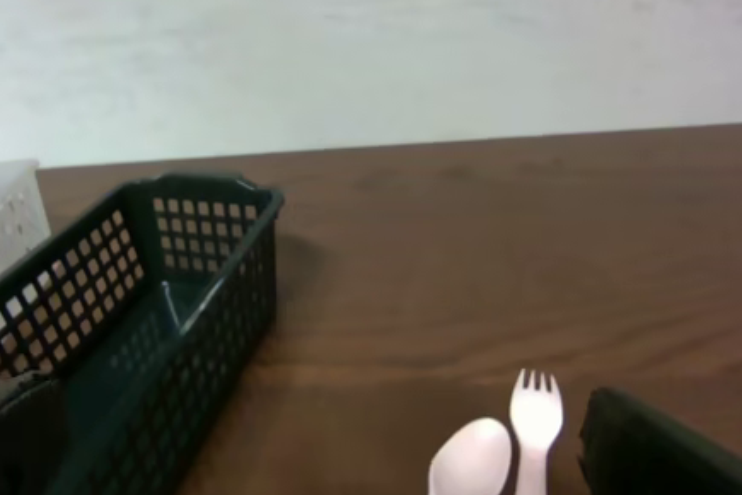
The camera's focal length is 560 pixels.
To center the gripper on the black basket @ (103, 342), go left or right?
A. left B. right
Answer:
A. left
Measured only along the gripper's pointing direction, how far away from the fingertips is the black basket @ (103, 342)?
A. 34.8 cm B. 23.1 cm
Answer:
B. 23.1 cm
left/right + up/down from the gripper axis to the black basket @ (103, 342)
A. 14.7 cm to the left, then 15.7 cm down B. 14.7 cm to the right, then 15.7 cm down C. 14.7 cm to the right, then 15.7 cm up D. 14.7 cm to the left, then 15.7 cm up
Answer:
A. 14.7 cm to the left, then 15.7 cm down
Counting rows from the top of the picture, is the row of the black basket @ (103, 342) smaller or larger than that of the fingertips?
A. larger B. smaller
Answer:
B. smaller
